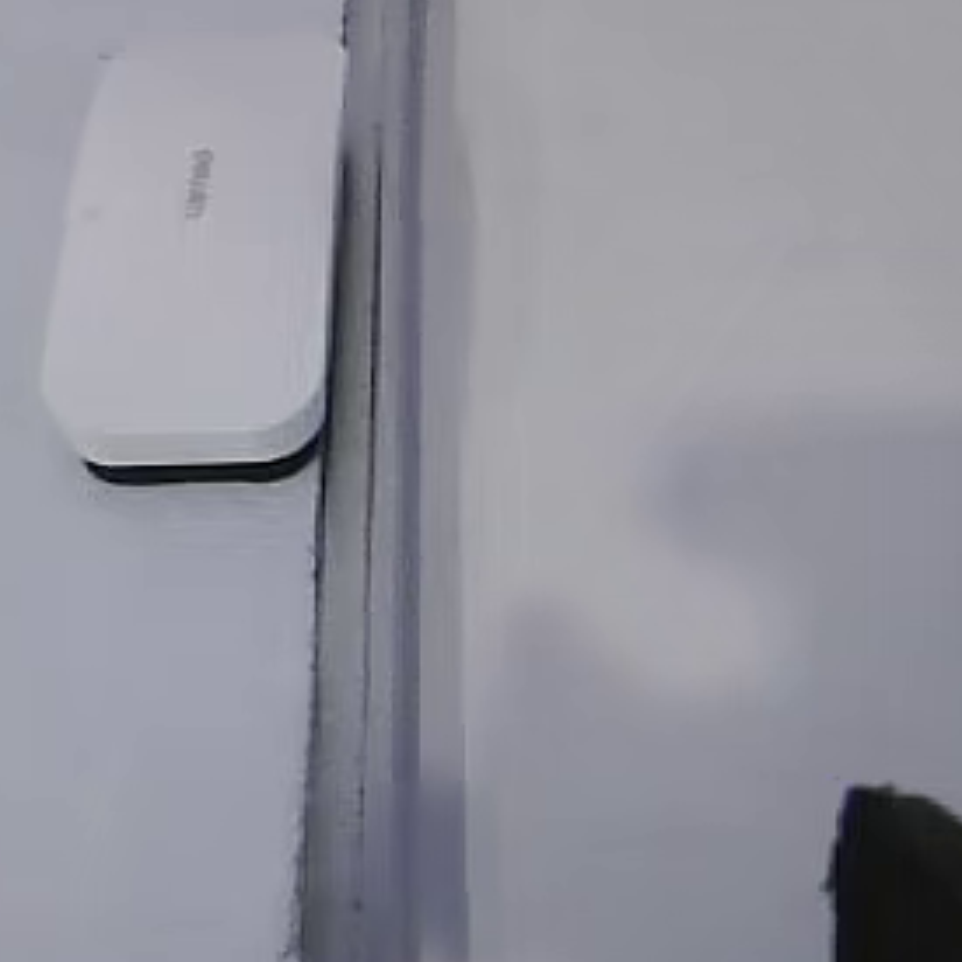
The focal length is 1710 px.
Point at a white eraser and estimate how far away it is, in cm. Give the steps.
Pixel: (187, 358)
Endpoints: (64, 247), (329, 262)
Span in pixels = √((329 − 64)² + (262 − 247)²) = 265 px
True span ≈ 6.2 cm
Depth = focal length × true span / span in pixels = 1710 × 6.2 / 265 = 40.0 cm
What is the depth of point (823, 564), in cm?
36.2
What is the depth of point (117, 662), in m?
0.352
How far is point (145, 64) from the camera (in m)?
0.430
